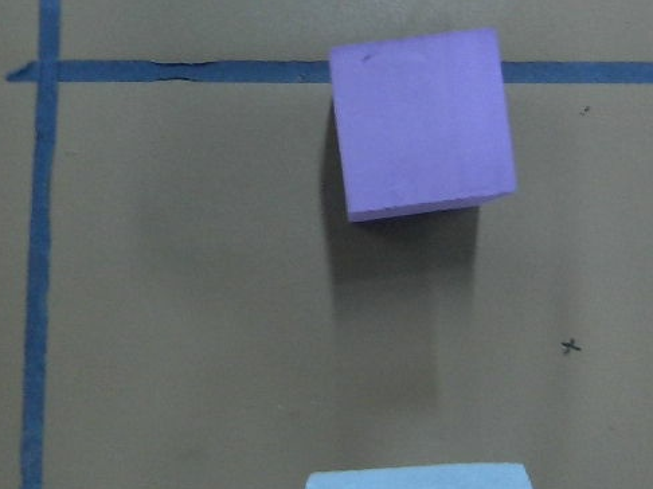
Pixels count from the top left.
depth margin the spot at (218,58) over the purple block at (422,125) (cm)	6.3
